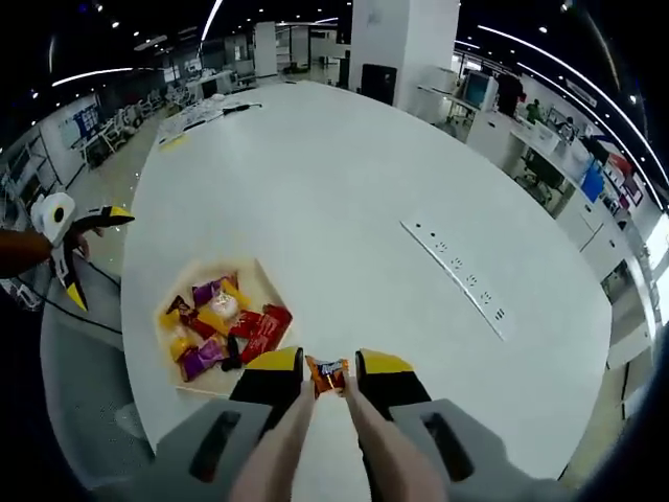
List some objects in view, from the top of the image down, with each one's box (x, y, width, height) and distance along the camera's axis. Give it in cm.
computer monitor: [202, 79, 15, 20], 334.8 cm
white power strip: [400, 216, 113, 125], 36.4 cm
yellow candy: [222, 279, 29, 31], 28.6 cm
purple candy: [192, 279, 30, 28], 27.9 cm
white round candy: [211, 294, 28, 27], 26.6 cm
red candy: [241, 304, 51, 60], 25.1 cm
yellow candy: [198, 306, 31, 30], 25.5 cm
red candy: [229, 310, 33, 29], 26.2 cm
yellow candy: [159, 310, 21, 20], 24.7 cm
yellow candy: [169, 328, 28, 34], 22.8 cm
purple candy: [198, 338, 27, 30], 22.9 cm
purple candy: [180, 350, 28, 32], 22.0 cm

